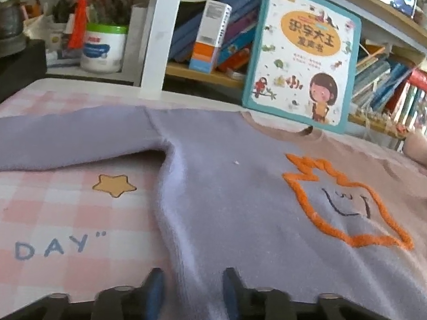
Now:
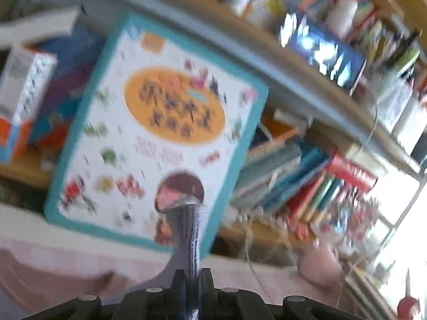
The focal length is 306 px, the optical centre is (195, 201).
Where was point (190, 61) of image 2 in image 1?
[312, 6]
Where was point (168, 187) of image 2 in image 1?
[316, 83]
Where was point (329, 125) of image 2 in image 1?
[404, 48]
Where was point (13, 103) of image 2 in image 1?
[214, 33]
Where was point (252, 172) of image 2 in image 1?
[361, 78]
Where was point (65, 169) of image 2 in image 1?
[254, 72]
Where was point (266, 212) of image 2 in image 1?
[374, 110]
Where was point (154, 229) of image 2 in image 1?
[311, 111]
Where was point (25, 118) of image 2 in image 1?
[219, 45]
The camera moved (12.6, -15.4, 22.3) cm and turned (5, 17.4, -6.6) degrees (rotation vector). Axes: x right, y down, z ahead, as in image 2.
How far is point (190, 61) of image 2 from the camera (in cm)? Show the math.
Match in image 1: (312, 6)
Lens distortion: too large to triangulate
Depth by eye ~ 37.9 cm
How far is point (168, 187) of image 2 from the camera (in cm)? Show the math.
Match in image 1: (316, 83)
Lens distortion: too large to triangulate
Depth by eye ~ 41.2 cm
